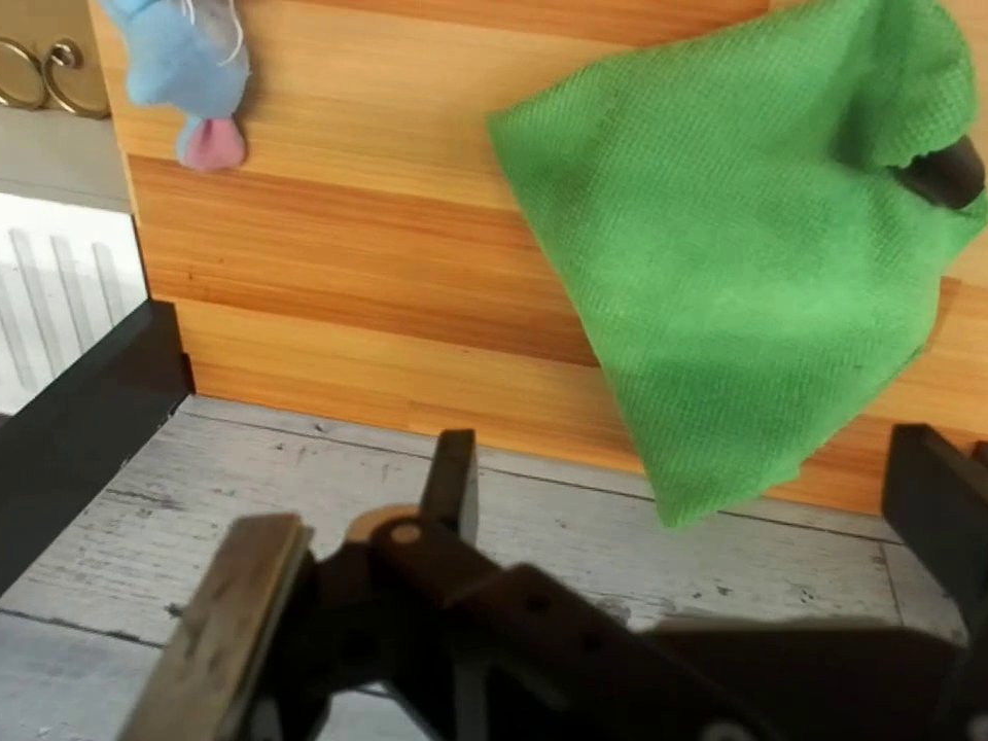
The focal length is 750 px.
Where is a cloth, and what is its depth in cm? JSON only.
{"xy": [726, 236], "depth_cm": 24.2}
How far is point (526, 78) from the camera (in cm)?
24.5
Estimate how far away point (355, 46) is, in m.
0.25
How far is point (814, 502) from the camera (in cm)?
31.6
